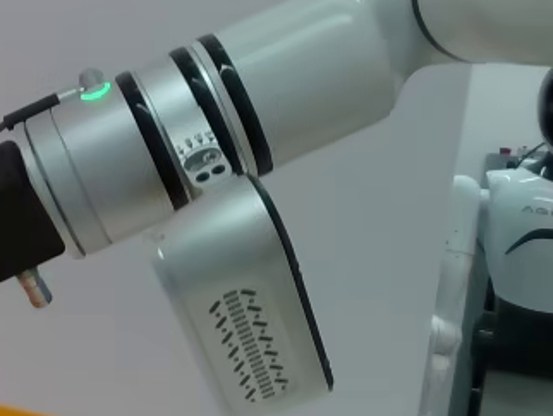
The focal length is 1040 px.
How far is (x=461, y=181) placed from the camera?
235.7 cm

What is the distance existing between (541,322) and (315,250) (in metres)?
1.573

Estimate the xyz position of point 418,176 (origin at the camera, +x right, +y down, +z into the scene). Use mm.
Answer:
(105, -24, 801)

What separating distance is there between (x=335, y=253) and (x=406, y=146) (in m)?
0.095

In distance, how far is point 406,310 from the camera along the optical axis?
2.622 ft

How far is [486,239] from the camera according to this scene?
2298 millimetres

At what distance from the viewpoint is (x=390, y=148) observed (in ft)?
2.633

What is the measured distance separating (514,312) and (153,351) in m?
1.589

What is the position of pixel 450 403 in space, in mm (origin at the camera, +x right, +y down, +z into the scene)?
(384, 435, 2384)

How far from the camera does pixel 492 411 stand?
237.6cm

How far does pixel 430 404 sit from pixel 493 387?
0.151 m

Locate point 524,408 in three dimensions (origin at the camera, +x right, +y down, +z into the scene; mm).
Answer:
(537, 439, 2364)

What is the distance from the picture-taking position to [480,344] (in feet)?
7.633

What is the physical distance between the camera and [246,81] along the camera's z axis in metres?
0.413

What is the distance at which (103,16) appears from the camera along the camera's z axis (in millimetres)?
832

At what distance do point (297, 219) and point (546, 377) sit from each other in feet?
5.397

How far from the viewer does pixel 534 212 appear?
2211 mm

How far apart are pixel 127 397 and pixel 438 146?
1.007 ft
